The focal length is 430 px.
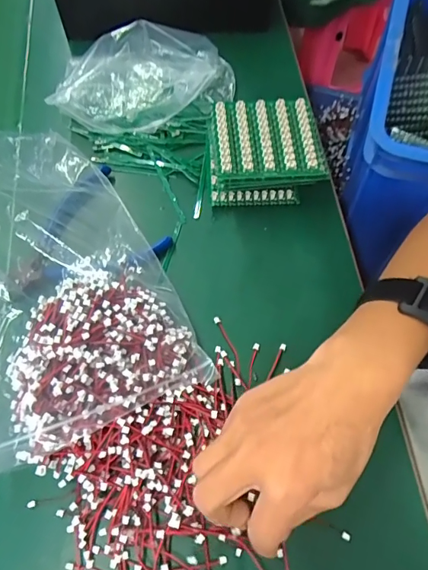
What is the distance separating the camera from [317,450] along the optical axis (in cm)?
23.5

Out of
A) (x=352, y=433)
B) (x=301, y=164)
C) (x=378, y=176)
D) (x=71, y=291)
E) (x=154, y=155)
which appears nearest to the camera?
(x=352, y=433)

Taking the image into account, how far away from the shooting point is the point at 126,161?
421mm

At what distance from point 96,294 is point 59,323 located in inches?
1.37

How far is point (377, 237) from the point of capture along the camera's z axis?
0.648 meters

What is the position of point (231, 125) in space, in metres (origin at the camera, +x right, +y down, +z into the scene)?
(0.016, -0.140, 0.381)

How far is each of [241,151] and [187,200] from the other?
0.069 m

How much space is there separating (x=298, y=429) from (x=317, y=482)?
0.028m

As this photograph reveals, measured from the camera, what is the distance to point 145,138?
1.381ft

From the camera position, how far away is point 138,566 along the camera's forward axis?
0.905 feet

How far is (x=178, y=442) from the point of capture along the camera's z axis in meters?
0.303

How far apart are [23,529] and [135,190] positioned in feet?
0.937

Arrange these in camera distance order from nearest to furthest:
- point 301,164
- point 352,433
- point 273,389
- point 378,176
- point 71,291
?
point 352,433 < point 273,389 < point 71,291 < point 301,164 < point 378,176

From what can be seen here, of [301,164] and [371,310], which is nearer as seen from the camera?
[371,310]

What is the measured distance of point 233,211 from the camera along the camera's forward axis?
392mm

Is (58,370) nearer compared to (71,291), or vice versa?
(58,370)

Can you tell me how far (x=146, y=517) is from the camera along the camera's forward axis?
0.285m

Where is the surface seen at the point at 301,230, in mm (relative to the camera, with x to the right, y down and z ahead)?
(79, -50, 392)

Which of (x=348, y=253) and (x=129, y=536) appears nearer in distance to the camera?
(x=129, y=536)

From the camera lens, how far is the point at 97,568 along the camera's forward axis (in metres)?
0.279

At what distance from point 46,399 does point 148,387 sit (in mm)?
66

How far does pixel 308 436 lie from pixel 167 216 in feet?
0.778

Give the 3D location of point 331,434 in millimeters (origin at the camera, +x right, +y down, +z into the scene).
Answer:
(65, 83, 239)
